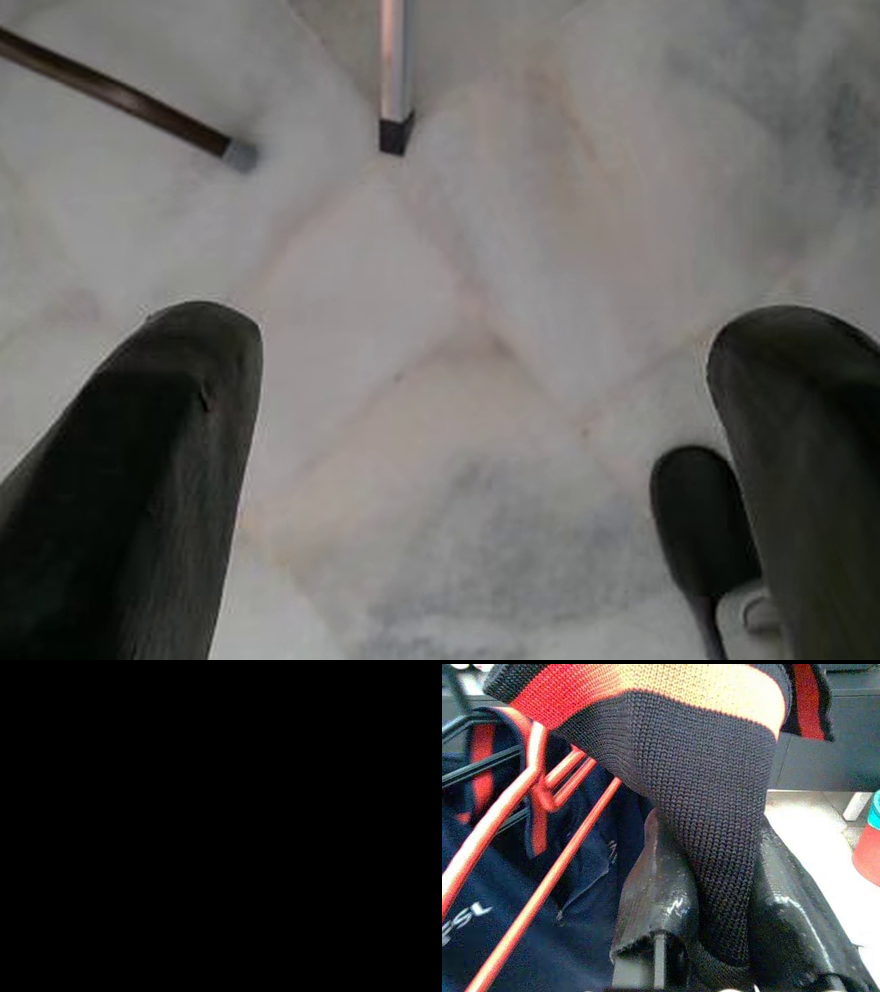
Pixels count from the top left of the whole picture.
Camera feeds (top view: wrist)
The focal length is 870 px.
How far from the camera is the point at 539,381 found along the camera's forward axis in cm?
66.9

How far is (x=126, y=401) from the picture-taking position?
0.072 metres

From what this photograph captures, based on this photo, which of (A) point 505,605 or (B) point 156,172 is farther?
(B) point 156,172

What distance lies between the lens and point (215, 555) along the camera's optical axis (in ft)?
0.272

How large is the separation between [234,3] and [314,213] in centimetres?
20.9

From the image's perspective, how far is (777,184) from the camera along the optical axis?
0.664m

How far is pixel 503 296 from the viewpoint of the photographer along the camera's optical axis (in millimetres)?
679

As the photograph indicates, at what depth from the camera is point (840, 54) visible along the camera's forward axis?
0.668 meters

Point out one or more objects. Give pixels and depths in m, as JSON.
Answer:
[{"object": "marble floor", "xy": [488, 206], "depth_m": 0.688}]

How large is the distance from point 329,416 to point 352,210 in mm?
167

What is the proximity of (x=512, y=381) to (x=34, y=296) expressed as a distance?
0.416 metres

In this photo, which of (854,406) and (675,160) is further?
(675,160)

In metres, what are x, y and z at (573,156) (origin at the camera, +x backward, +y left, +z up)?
(-0.684, -0.107, 0.139)

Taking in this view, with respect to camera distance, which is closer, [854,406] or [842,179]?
[854,406]

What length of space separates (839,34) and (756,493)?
0.691 m

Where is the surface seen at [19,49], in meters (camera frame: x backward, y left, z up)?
(-0.626, 0.313, 0.209)

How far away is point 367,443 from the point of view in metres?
0.682

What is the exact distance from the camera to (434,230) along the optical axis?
2.266 ft
